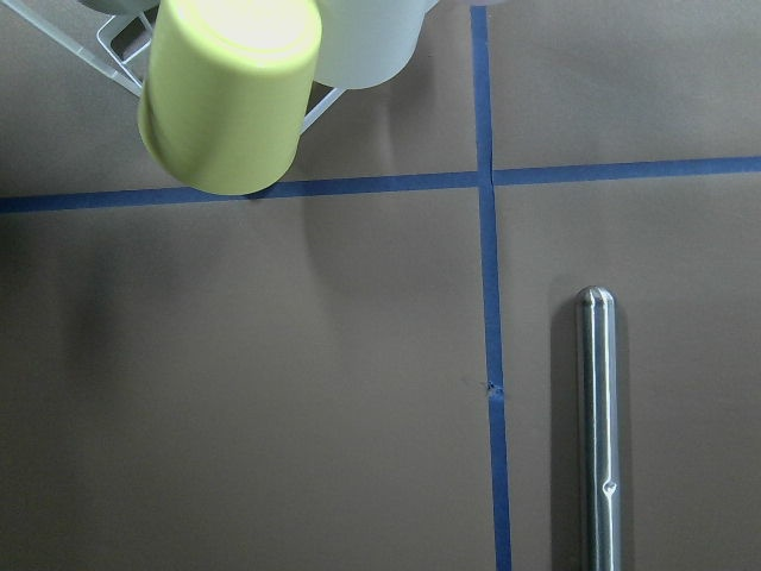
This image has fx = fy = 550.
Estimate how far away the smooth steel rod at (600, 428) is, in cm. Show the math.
Physical size ≈ 2.1 cm
Edges: (581, 429), (618, 428)
Size in the image = sqrt((618 - 581)^2 + (429 - 428)^2) = 37 px
Depth = focal length * physical size / size in the image = 550 * 2.1 / 37 = 31.2 cm
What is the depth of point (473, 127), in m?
0.35
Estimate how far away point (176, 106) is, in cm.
21.6
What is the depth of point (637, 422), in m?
0.35
